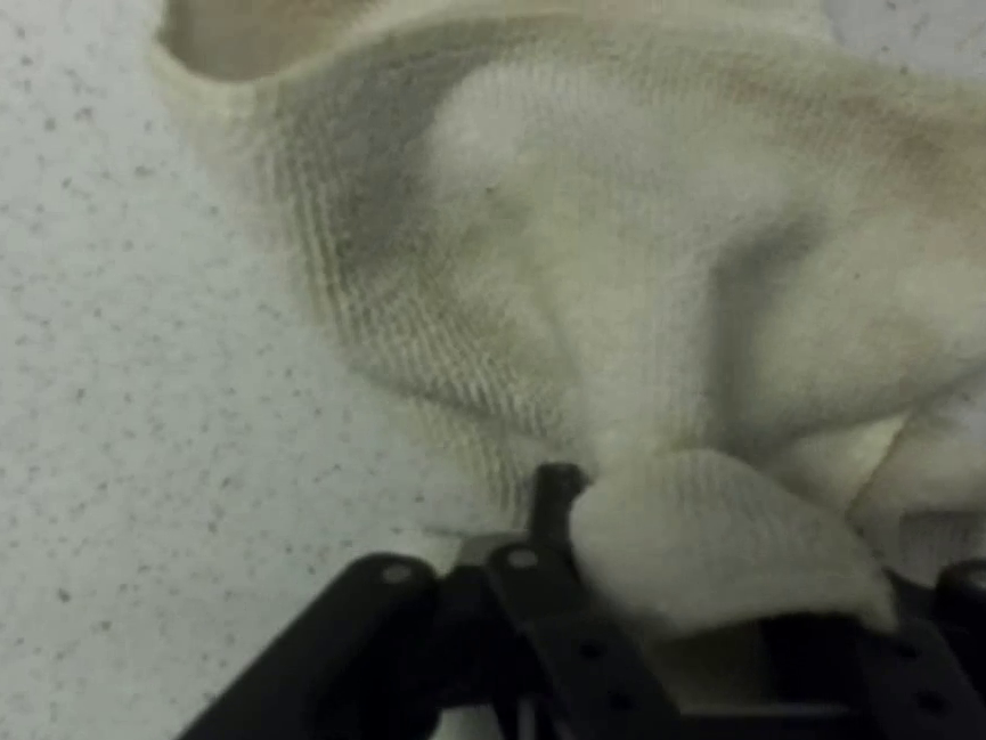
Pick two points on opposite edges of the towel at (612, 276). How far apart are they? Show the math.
True size ~ 15.3 cm
Endpoints: (166, 101), (930, 401)
Size in pixels = sqrt((930 - 166)**2 + (401 - 101)**2) = 821 px
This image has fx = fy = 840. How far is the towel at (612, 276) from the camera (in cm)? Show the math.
Distance from the camera = focal length * true size / size in pixels = 840 * 15.3 / 821 = 15.7 cm
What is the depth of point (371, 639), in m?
0.11
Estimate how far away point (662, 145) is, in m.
0.15
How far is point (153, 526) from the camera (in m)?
0.17
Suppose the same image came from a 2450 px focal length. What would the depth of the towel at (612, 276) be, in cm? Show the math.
Distance from the camera = focal length * true size / size in pixels = 2450 * 15.3 / 821 = 45.7 cm
